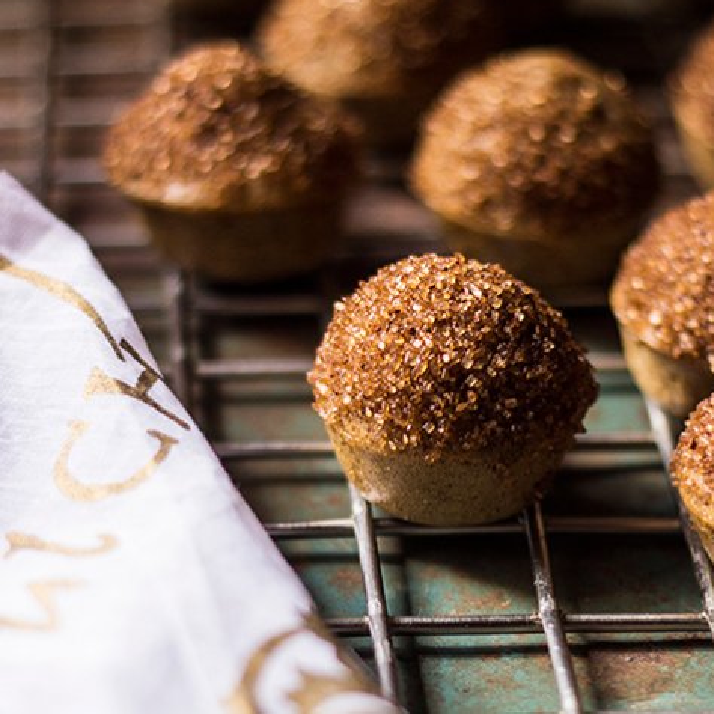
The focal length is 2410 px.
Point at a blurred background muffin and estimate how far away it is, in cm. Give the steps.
Pixel: (234, 167)
Edges: (137, 101), (336, 240)
Apparent size = sqrt((336 - 137)^2 + (240 - 101)^2) = 243 px
True size: about 4.6 cm
Distance = focal length * true size / apparent size = 2410 * 4.6 / 243 = 45.6 cm
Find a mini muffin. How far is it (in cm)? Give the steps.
Pixel: (451, 390)
Edges: (336, 309), (556, 466)
Apparent size = sqrt((556 - 336)^2 + (466 - 309)^2) = 270 px
True size: about 4.3 cm
Distance = focal length * true size / apparent size = 2410 * 4.3 / 270 = 38.4 cm
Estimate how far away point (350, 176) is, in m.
0.462
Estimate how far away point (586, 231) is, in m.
0.454
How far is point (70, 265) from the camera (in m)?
0.409
